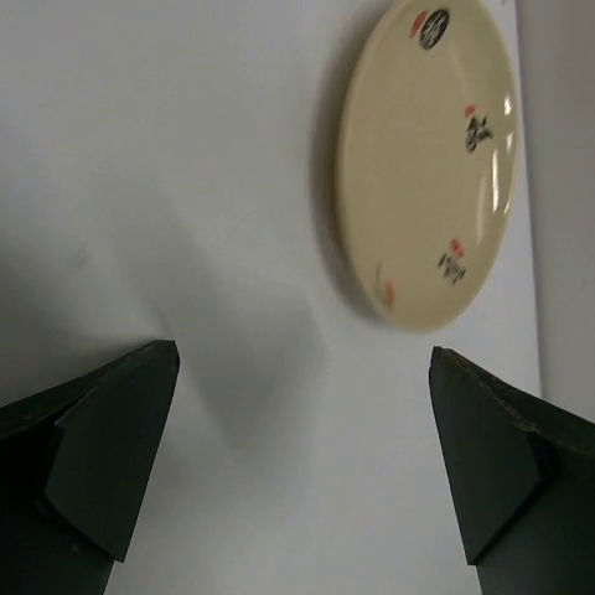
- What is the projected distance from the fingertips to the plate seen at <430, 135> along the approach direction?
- 12.6 centimetres.
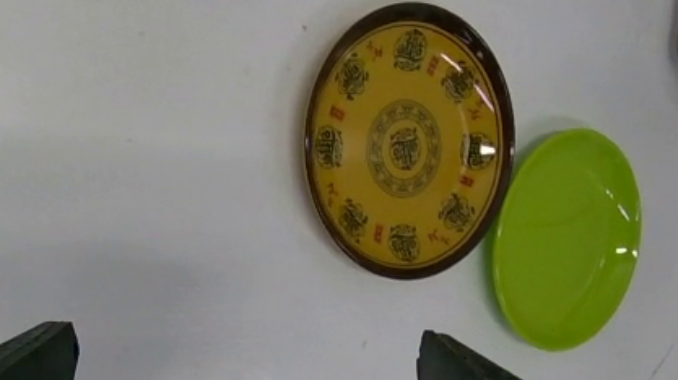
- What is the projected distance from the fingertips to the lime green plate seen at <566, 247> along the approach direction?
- 21.5 centimetres.
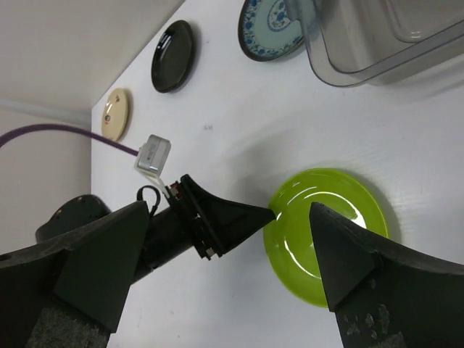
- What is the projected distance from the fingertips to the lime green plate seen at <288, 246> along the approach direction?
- 7.6 centimetres.
